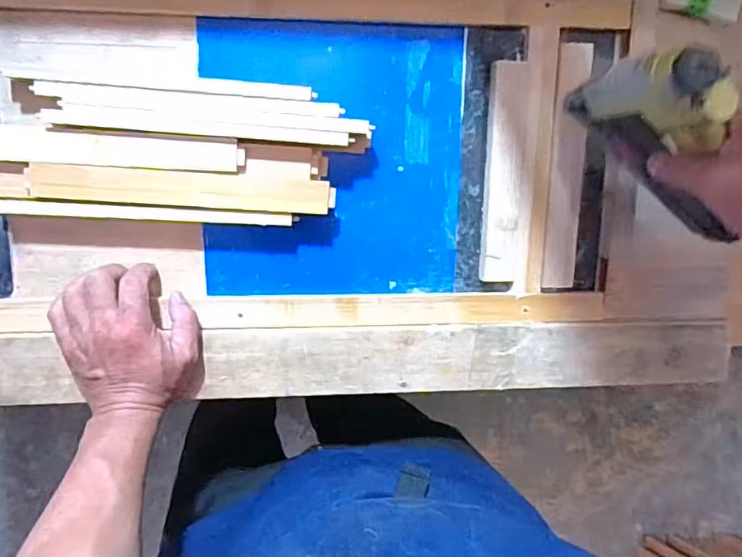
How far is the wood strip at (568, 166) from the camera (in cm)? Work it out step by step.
Endpoints: (577, 41), (557, 290)
Actual size ≈ 23.3 cm
Size in the image = √((577 − 557)² + (290 − 41)²) = 250 px
Focal length ≈ 550 px
Depth = focal length × actual size / size in the image = 550 × 23.3 / 250 = 51.3 cm
